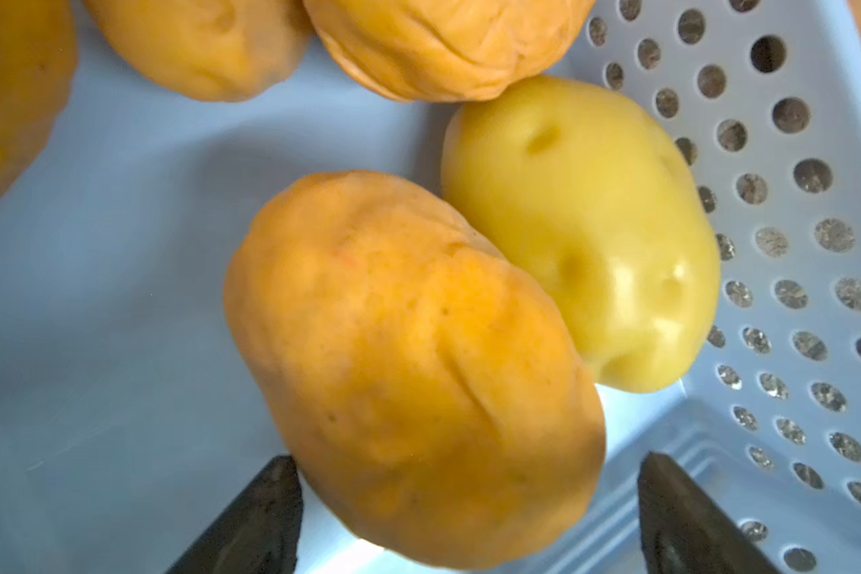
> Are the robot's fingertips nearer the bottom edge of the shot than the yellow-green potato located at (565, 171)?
yes
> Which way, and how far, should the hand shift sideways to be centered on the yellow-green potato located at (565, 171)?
right by 2 centimeters
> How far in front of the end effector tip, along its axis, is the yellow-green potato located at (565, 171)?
4 centimeters
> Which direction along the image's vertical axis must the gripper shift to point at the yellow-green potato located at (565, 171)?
up
